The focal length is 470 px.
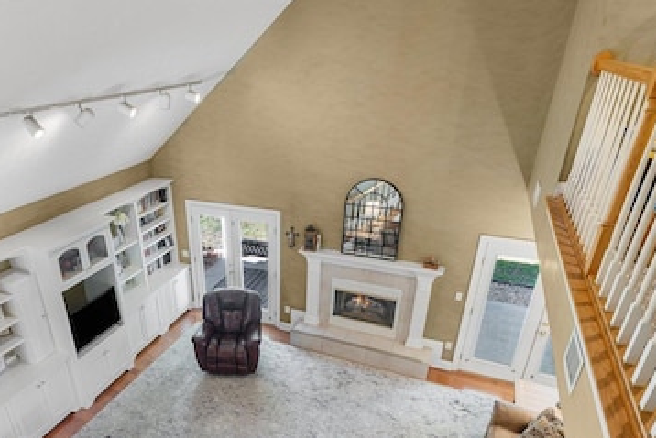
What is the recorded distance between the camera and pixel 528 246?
531cm

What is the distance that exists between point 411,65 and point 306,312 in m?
3.20

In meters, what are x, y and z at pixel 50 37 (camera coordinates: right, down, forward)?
(-1.46, -0.95, 2.35)

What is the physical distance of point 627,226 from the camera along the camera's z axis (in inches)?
79.1

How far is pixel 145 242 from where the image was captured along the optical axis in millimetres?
6087

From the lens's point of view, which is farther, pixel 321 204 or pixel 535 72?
pixel 321 204

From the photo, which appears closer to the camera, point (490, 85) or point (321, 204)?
point (490, 85)

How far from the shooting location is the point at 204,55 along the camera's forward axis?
4.32 metres

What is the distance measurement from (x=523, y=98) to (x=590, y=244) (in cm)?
278

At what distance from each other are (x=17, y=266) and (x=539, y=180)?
485cm

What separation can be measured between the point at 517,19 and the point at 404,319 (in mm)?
3255

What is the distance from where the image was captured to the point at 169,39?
11.2 ft

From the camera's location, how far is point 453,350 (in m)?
5.93

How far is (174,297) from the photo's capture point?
6.50m

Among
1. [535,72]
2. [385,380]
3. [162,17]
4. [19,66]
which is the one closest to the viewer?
[19,66]

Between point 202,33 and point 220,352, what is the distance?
11.5 feet

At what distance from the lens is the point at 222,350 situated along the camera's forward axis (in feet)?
17.9

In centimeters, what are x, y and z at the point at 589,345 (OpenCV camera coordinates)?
(90, 47, 188)

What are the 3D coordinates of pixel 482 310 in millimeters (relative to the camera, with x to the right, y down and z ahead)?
(1660, 1073, 5729)

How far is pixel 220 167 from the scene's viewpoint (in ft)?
19.8

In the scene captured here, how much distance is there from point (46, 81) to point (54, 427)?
378 cm

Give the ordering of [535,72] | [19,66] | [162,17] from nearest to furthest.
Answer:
[19,66] < [162,17] < [535,72]
